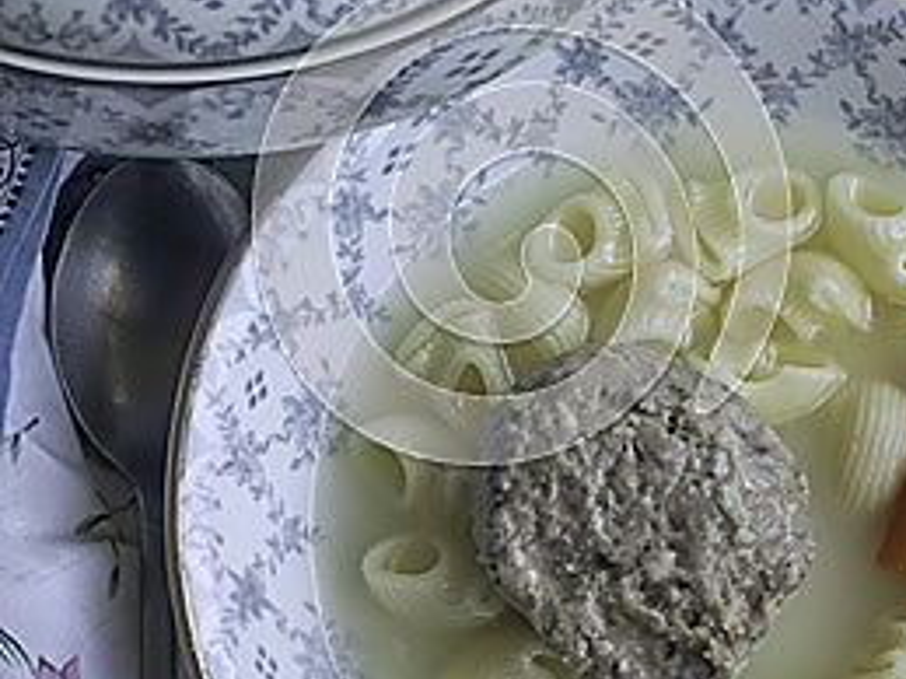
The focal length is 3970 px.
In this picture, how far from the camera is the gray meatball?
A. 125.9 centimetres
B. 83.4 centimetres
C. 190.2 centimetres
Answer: B
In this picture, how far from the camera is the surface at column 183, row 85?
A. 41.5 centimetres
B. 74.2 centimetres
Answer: B
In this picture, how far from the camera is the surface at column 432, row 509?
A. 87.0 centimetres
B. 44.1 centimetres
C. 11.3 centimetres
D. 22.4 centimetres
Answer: A
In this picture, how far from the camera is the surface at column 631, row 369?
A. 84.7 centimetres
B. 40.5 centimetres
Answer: A
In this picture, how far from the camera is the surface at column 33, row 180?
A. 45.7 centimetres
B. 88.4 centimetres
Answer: B
